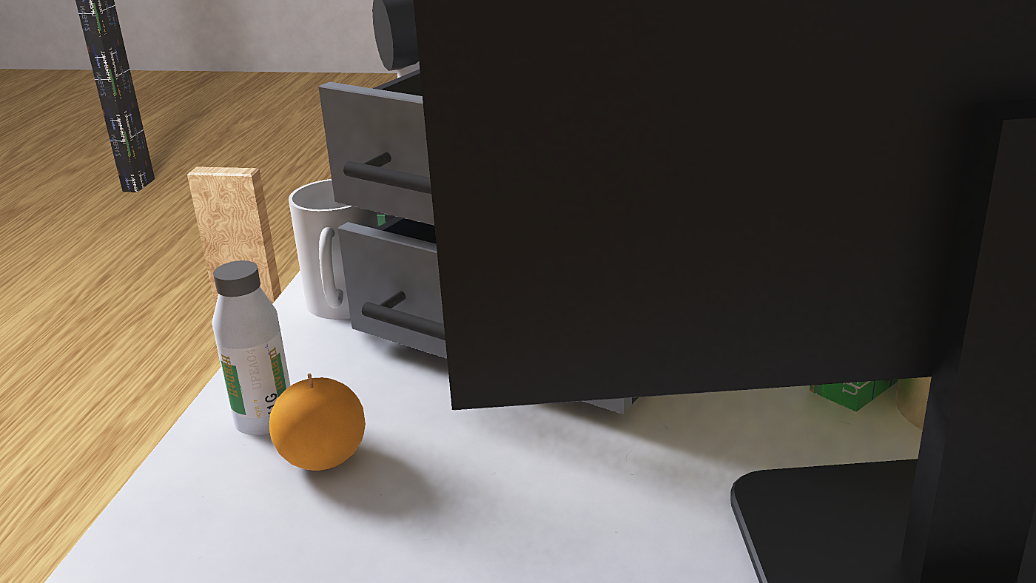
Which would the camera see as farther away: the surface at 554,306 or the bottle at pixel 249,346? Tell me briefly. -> The bottle at pixel 249,346, it's more distant.
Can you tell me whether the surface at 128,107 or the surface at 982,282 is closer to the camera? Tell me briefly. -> The surface at 982,282 is the nearer one.
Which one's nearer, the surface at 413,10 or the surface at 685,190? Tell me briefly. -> That would be the surface at 685,190.
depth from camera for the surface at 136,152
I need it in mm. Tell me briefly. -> Maybe 3248 millimetres.
